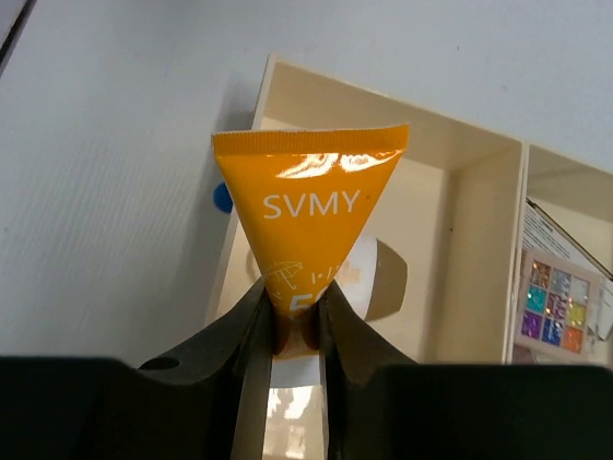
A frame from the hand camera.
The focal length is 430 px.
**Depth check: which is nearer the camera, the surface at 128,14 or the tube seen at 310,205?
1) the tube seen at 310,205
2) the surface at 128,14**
1

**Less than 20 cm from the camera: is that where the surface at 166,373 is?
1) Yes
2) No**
1

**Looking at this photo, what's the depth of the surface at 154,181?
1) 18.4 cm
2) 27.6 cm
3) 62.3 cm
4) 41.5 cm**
2

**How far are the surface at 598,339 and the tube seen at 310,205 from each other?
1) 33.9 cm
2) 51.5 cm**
1

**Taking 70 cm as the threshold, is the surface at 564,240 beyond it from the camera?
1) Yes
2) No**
2

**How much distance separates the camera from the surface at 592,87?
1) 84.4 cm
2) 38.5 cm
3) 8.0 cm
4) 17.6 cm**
2

